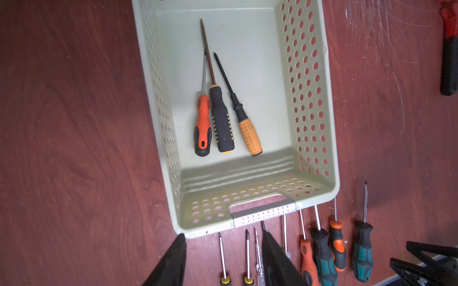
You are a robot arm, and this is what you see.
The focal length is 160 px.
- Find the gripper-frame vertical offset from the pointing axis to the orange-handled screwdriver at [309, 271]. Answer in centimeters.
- 22.1 centimeters down.
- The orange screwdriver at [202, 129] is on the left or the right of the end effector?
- Left.
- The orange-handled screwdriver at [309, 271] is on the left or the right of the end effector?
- Right.
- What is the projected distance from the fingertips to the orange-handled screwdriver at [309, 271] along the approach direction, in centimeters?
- 9.3 centimeters.
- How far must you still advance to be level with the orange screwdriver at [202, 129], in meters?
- 0.156 meters.
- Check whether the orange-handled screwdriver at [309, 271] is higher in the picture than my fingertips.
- No.
